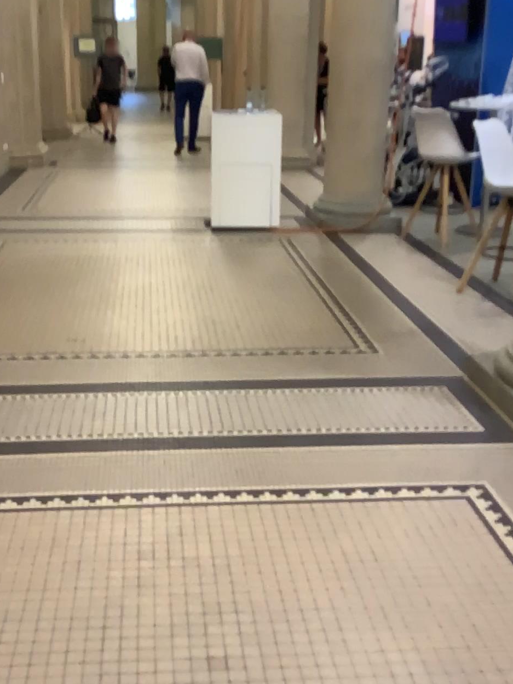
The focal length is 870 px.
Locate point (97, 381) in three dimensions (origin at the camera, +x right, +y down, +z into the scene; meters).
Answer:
(-0.71, 0.17, 3.86)

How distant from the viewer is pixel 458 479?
10.2ft

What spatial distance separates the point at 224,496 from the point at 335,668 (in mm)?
877

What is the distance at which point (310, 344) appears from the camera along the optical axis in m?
4.39

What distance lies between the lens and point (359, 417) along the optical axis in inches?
141

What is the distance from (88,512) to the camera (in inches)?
112

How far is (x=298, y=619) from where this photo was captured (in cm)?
236

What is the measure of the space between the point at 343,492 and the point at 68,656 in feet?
3.80

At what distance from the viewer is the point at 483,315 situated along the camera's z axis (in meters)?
4.80

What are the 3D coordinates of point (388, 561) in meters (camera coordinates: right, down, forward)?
(0.38, 0.64, 2.63)

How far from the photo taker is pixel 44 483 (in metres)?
2.99

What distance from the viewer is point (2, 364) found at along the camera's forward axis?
4000 mm

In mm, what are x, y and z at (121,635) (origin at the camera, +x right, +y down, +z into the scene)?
(-344, 743, 2261)

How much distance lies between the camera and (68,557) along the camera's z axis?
2580 millimetres
